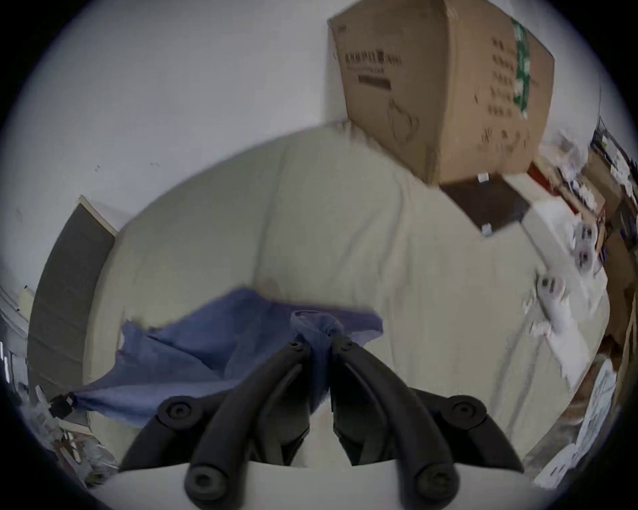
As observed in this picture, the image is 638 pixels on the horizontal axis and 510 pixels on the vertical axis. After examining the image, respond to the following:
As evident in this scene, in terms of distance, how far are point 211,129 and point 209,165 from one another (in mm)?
176

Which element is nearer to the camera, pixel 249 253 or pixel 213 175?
pixel 249 253

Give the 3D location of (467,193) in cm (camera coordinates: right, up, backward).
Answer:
(34.9, 14.7, -34.9)

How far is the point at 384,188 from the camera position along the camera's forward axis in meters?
0.399

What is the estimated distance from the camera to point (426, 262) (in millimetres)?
282

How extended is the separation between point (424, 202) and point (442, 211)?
4.3 centimetres

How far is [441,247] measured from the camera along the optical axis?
0.291 meters

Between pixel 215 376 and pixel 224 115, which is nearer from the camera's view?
pixel 215 376

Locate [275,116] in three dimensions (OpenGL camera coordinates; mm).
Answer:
(-185, 592, -669)

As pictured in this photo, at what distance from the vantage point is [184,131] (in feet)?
1.893

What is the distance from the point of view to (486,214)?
306 millimetres

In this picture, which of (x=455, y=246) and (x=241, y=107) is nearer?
(x=455, y=246)

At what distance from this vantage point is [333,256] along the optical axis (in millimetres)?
322

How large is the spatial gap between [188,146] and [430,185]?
945 millimetres

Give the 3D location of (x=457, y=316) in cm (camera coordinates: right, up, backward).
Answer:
(20.3, -9.0, -22.3)

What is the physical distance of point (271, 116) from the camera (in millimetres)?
664

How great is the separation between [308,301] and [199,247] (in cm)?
32.1

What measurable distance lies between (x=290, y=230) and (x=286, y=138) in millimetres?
528

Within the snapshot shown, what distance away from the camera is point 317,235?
13.98 inches

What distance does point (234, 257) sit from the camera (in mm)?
368

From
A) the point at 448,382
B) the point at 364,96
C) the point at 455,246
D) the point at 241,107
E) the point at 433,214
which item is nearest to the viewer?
the point at 448,382

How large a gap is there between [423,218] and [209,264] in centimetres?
45.3

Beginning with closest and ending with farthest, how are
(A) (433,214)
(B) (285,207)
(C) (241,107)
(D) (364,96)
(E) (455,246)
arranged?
(E) (455,246) → (A) (433,214) → (B) (285,207) → (D) (364,96) → (C) (241,107)
